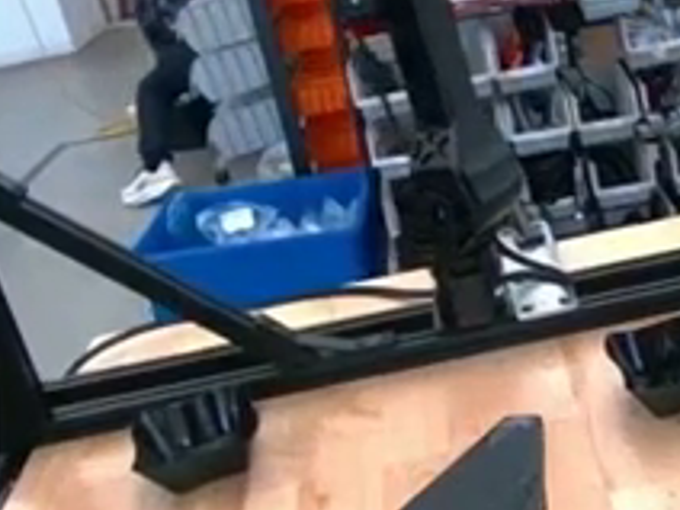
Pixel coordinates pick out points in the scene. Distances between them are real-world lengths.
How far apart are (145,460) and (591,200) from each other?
1788 millimetres

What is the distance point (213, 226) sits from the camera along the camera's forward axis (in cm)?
260.1

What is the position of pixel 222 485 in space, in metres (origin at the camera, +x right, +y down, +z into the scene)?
(-0.077, 0.159, 0.738)

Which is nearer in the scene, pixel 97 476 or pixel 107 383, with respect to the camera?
pixel 97 476

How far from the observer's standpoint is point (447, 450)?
0.703m

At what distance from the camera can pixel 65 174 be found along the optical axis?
4.135m

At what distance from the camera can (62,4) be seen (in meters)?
5.494

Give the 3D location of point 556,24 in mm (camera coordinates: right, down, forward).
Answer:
(482, -513, 2256)

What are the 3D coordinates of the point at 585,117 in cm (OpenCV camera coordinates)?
(56.1, -31.6, 231.0)

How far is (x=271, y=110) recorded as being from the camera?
8.974ft

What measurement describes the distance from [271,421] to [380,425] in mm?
91

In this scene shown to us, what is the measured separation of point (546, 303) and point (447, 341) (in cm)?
8.6

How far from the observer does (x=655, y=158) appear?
91.56 inches

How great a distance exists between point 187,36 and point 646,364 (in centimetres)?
220.2

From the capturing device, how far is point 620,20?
2210 mm

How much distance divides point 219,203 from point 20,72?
11.314ft

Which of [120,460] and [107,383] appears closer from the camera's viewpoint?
[120,460]

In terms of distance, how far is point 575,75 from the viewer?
2.288 metres

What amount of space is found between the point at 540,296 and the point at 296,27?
1.943 metres

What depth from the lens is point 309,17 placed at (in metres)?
2.635
